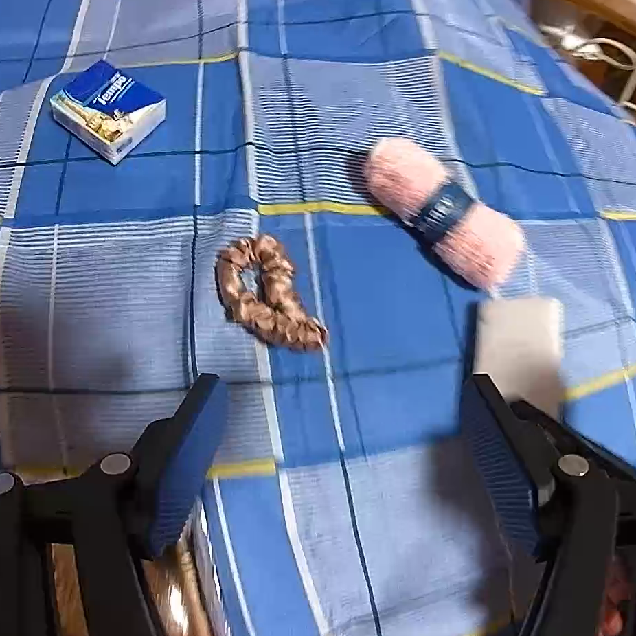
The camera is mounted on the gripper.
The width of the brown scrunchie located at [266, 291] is 4 cm.
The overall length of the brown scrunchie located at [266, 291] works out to 7 cm.
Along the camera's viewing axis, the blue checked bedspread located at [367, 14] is 34 cm out.
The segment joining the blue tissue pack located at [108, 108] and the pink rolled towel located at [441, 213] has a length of 23 cm.
